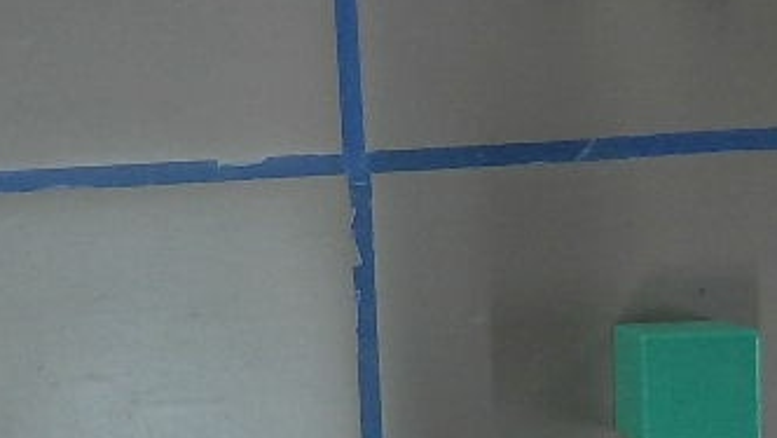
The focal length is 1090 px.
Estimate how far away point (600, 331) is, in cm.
49.5
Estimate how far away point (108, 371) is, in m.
0.500
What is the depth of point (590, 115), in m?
0.486
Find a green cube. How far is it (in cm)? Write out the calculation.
Pixel: (684, 373)
Edge pixels: (616, 386), (759, 386)
Span in the image = 759 - 616 = 143 px
Real span ≈ 5.9 cm
Depth = focal length × real span / span in the image = 1090 × 5.9 / 143 = 45.0 cm
